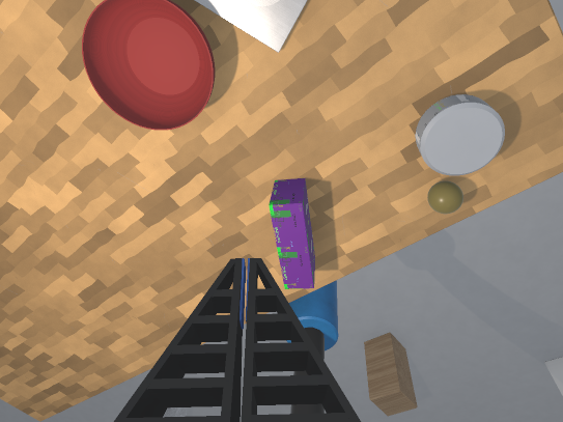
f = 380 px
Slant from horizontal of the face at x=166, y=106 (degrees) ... 45°
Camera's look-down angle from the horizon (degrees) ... 55°
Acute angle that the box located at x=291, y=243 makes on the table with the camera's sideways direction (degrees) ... 82°
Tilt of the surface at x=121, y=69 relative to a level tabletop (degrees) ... 42°
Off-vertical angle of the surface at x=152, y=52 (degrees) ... 90°
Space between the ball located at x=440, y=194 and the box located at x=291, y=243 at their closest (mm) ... 147 mm
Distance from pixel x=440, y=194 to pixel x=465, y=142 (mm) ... 68 mm
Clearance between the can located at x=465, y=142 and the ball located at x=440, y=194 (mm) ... 16 mm
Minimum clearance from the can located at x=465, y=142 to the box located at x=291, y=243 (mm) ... 139 mm
